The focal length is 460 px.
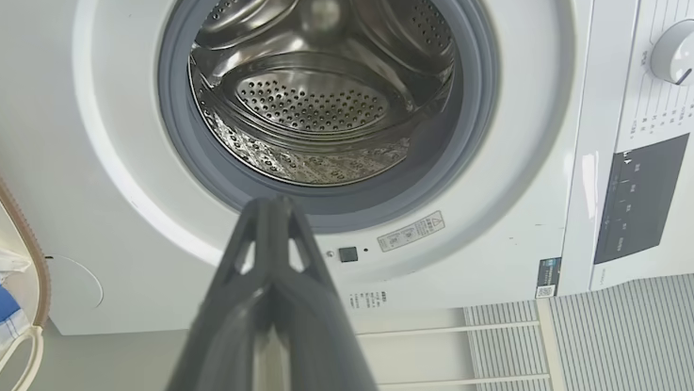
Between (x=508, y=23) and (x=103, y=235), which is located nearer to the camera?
(x=508, y=23)

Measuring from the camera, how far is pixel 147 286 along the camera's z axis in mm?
596

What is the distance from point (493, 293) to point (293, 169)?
0.295 metres

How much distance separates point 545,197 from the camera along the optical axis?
525 mm

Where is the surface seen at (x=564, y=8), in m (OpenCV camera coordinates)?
(0.187, -0.162, 0.415)

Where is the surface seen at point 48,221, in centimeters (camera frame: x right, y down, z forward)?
(-37.2, 3.4, 53.3)

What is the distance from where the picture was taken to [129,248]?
21.90 inches

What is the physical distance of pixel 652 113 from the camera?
1.598ft

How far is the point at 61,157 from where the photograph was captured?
0.481 meters

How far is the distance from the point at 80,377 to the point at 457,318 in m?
1.468

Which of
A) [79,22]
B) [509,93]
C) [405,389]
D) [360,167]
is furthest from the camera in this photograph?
[405,389]

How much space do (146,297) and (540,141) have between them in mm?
524

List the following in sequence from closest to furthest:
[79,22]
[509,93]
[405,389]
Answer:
[79,22] → [509,93] → [405,389]

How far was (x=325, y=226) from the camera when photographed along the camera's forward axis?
55.9cm

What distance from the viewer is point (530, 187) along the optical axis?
0.516 m

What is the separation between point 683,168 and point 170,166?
568 mm

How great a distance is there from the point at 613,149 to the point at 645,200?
0.093 metres

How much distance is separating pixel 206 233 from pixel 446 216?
0.955 ft

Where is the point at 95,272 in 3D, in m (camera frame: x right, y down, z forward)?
(-0.337, 0.105, 0.583)

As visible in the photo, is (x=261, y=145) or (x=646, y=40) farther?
(x=261, y=145)

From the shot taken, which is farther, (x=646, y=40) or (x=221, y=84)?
(x=221, y=84)

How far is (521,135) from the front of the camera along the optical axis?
0.494 meters

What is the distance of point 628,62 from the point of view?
450 millimetres
